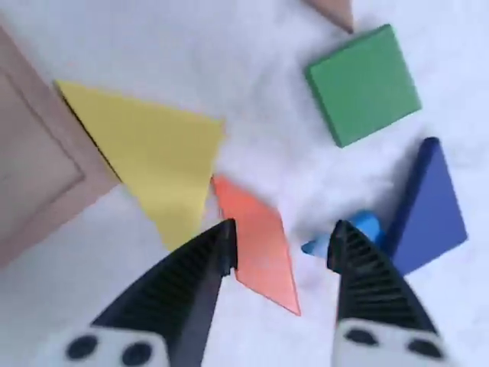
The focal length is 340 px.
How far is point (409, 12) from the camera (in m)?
0.14
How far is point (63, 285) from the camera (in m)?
0.16
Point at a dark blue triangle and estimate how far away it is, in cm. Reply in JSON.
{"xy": [428, 202], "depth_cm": 14.2}
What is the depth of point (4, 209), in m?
0.15
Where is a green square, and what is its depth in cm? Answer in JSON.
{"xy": [366, 85], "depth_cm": 13.3}
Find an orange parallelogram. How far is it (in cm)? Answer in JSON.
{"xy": [260, 245], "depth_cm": 15.2}
